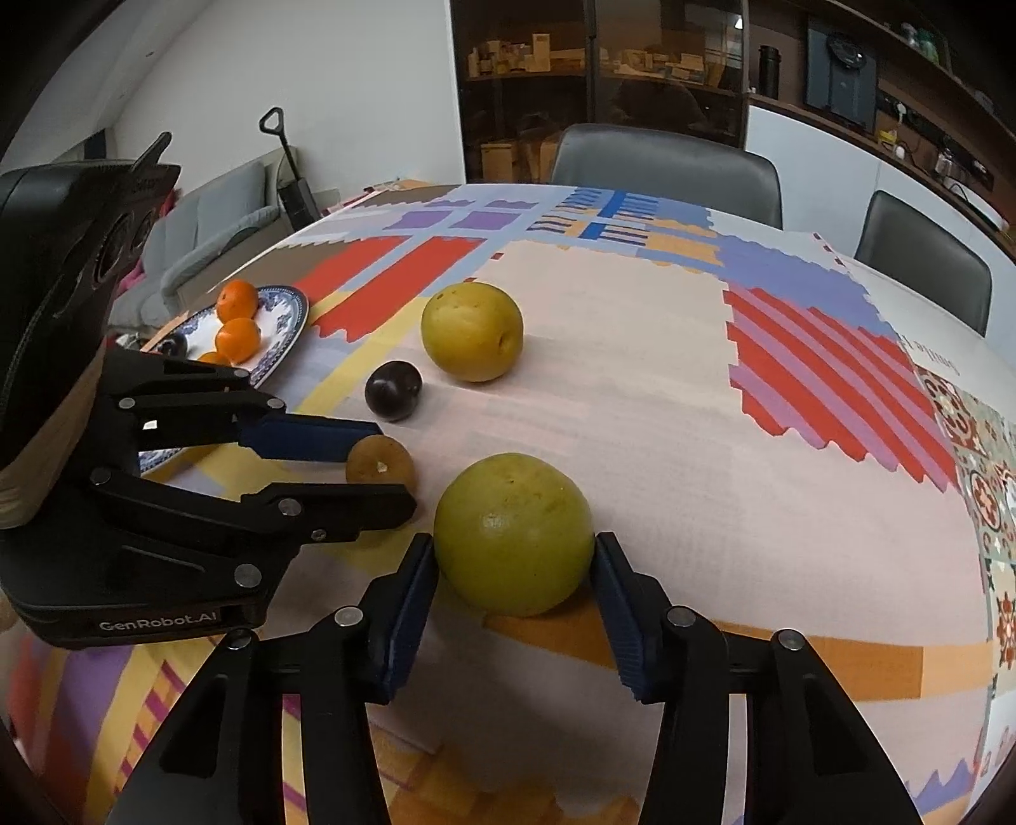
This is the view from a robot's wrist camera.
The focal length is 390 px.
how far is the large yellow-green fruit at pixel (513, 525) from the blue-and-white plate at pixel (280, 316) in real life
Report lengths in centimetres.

26.1

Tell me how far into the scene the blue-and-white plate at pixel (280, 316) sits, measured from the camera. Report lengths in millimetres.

248

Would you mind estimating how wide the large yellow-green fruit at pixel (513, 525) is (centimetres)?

4.4

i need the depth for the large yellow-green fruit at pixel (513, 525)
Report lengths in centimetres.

9.3

